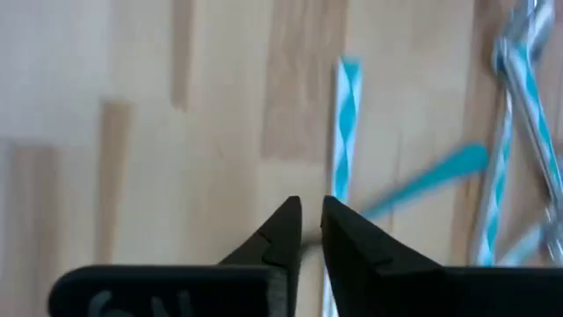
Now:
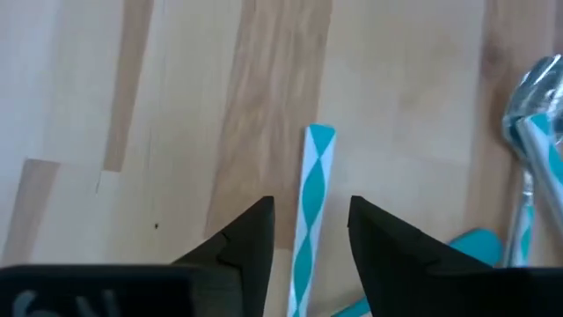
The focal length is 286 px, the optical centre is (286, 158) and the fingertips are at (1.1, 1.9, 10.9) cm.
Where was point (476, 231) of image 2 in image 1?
[469, 147]
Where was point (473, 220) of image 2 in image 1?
[468, 135]
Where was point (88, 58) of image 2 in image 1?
out of view
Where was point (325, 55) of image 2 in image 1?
out of view
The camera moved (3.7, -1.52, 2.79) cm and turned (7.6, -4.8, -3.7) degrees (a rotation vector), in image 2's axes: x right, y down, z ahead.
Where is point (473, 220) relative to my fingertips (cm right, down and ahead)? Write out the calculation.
Same point in image 1: (468, 135)
Lens distortion: small
Corrected for the turn = (468, 135) rotated by (-7.6, 4.8, 3.7) degrees = (504, 186)
Shift in y = 186 - 220 = -34 px
Pixels from centre = 186 - 158 = 28 px
Depth = (focal length × move down - pixels from centre × move ahead) / shift = (286 × (-1.52) - 28 × 2.79) / (-34) = (-434.72 - 78.12) / (-34) = -512.84 / (-34) = 15.1 cm
Right of the camera = (x - centre x) × depth / focal length = (473 - 286) × 15.1 / 286 = 9.9 cm
Down from the camera = (y - centre y) × depth / focal length = (220 - 158) × 15.1 / 286 = 3.3 cm
Offset = (right, down, depth) - fingertips = (9.9, 3.3, 15.1) - (1.1, 1.9, 10.9) = (8.8, 1.4, 4.2) cm
Would closing now pinch that exact spot? no
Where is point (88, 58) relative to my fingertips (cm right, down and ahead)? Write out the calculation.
Same point in image 1: out of view, so can't triangulate
Depth by eye ≈ 13.6 cm
Right of the camera ≈ -9.6 cm
Down from the camera ≈ -4.8 cm
Offset = (right, down, depth) - fingertips = (-9.6, -4.8, 13.6) - (1.1, 1.9, 10.9) = (-10.7, -6.7, 2.7) cm
Would closing now pinch that exact spot? no
